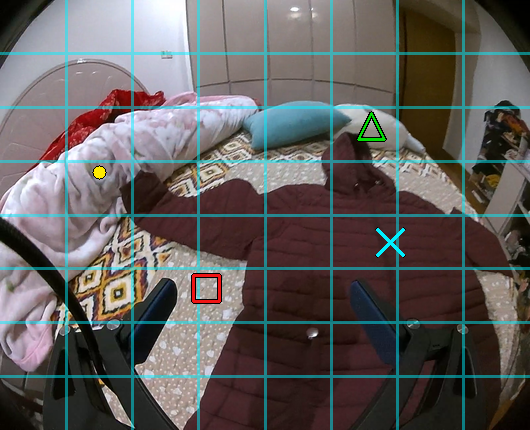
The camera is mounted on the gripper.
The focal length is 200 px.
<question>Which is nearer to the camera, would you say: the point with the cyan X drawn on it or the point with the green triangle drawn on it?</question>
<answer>the point with the cyan X drawn on it</answer>
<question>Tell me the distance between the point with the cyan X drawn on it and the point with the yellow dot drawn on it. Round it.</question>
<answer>73 centimetres</answer>
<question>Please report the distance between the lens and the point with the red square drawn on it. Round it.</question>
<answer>34 centimetres</answer>
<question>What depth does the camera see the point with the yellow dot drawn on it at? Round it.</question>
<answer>41 centimetres</answer>
